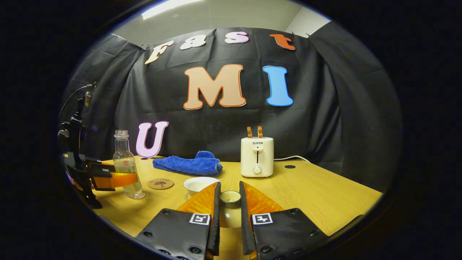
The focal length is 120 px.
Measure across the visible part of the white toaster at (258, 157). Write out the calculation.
Physical span ≈ 12.8 cm
Endpoints: (240, 157), (273, 157)
Span in the image = 273 − 240 = 33 px
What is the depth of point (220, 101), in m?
0.678
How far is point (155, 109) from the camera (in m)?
0.728
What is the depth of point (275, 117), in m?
0.652
